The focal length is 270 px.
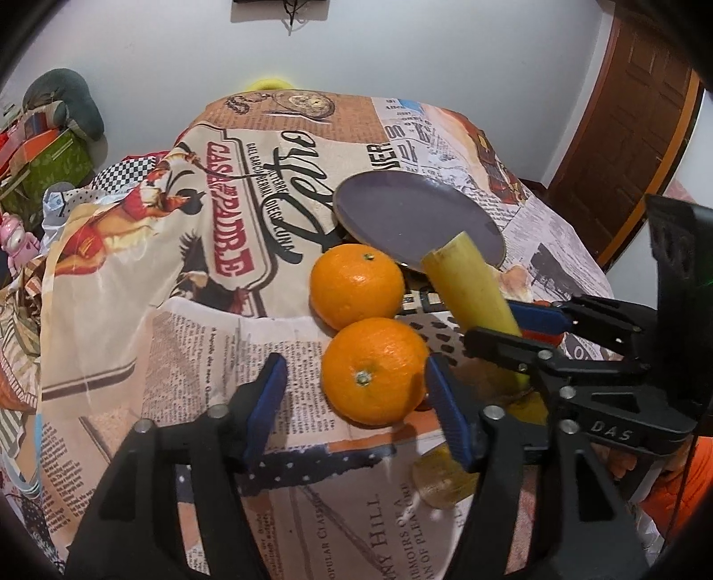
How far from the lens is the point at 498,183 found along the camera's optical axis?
0.41m

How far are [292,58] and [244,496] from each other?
4.451 feet

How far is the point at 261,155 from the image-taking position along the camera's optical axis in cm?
33.9

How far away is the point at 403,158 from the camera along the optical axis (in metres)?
0.39

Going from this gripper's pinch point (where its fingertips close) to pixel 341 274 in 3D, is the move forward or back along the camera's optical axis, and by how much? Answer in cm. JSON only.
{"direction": "forward", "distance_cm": 4.1}

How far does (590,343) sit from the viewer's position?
22.4 cm

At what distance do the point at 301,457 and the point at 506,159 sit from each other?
2063 millimetres

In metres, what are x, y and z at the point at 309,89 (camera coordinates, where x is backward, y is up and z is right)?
(-1.003, 0.908, -0.218)

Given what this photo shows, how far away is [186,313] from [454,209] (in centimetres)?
30.8

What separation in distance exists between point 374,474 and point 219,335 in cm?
13.3

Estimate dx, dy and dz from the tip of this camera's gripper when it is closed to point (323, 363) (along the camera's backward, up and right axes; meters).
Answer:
(-0.019, -0.008, -0.019)

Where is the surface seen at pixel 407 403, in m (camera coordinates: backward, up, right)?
(-0.138, -0.063, 0.027)

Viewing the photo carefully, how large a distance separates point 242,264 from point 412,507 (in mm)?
222

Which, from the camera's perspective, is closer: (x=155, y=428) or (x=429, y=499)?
(x=155, y=428)

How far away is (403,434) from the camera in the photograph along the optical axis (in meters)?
0.15

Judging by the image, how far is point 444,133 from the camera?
46.2cm

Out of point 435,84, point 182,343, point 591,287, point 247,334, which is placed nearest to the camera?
point 182,343

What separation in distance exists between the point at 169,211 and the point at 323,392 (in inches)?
8.84

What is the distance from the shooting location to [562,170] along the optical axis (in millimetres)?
1551

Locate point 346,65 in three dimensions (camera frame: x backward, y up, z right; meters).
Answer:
(-0.946, 1.010, -0.048)

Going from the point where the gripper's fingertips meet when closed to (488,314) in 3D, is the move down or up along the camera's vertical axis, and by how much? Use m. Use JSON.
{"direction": "up", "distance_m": 0.020}

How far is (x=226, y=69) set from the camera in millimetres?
803

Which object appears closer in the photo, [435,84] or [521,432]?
[521,432]

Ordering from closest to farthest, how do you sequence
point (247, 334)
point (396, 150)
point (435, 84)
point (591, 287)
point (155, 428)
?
point (155, 428), point (247, 334), point (591, 287), point (396, 150), point (435, 84)

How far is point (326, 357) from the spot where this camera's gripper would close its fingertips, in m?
0.03

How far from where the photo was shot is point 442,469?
11.3 centimetres

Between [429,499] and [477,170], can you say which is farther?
[477,170]
